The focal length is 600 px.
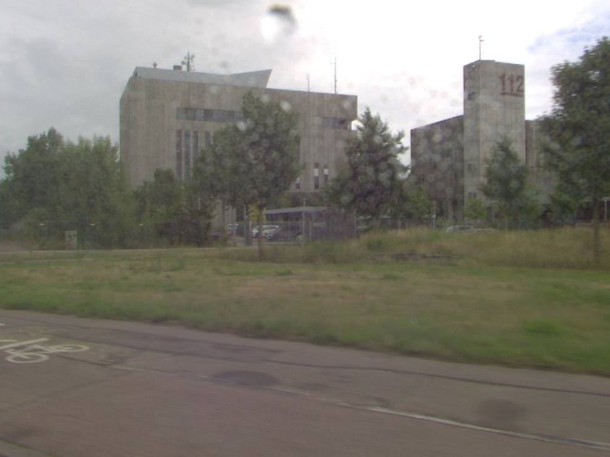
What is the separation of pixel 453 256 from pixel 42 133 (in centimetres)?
2244

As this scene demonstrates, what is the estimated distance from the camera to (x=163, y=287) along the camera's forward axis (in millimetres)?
13777

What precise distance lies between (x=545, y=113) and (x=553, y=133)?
80 cm

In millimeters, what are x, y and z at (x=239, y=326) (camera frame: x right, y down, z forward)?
(-856, 1226, 7837)

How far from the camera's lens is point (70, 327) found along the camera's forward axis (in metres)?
8.35

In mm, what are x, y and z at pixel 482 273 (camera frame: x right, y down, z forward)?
(5345, 1301, 18306)

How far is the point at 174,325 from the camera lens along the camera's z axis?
8.36 meters

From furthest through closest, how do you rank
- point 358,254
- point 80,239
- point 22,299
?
point 80,239 > point 358,254 > point 22,299

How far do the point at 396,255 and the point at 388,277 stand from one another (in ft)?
23.9

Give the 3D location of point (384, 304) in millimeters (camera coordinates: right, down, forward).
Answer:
(1385, 1272, 10544)

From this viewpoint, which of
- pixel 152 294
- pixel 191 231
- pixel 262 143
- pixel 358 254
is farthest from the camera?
pixel 191 231

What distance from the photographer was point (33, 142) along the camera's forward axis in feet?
102

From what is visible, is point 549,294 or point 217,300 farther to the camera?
point 549,294

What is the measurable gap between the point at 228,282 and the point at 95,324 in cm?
636

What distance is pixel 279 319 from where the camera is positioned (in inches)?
306

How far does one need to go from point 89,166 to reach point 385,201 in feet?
77.8

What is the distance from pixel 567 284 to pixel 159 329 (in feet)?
33.4

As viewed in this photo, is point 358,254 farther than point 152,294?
Yes

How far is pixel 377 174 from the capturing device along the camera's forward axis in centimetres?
3943

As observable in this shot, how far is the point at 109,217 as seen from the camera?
1796 inches

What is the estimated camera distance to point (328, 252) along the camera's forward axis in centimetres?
2329

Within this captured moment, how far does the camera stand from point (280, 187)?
2523 centimetres

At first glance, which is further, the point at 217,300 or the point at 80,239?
the point at 80,239
